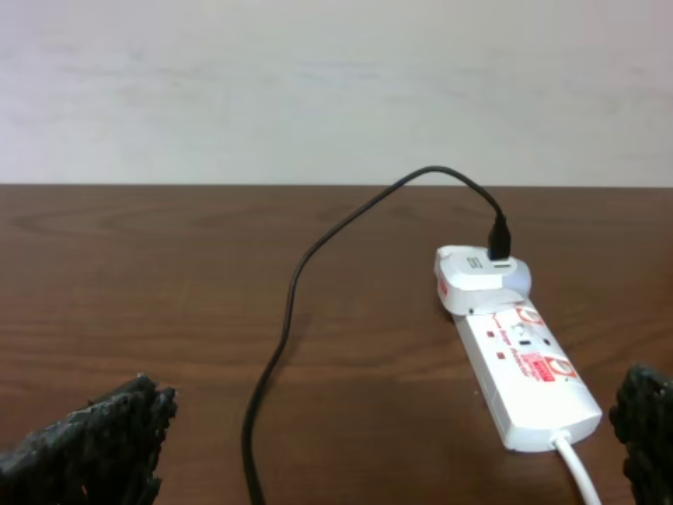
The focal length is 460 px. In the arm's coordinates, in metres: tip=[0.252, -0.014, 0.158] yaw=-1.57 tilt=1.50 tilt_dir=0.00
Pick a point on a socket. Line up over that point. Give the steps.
Socket: pixel (529, 372)
Spot straight below the gripper: below the picture
Gap right in the picture: about 0.106 m
Gap up in the picture: about 0.164 m
Picture right, in the arm's axes = (cos(yaw), sin(yaw)) = (cos(-1.57), sin(-1.57)) = (0.001, -1.000)
Picture up, in the arm's axes = (-sin(yaw), cos(yaw)) = (1.000, 0.001)
Move = gap right * picture right + gap up * picture up = 0.106 * (0.001, -1.000) + 0.164 * (1.000, 0.001) = (0.164, -0.106) m
New position = tip + move = (0.252, -0.014) + (0.164, -0.106) = (0.416, -0.120) m
Length of the move = sqrt(0.164^2 + (-0.106)^2) = 0.195 m
Lined up to begin with (within 0.02 m)? 0.195 >= 0.02, so no
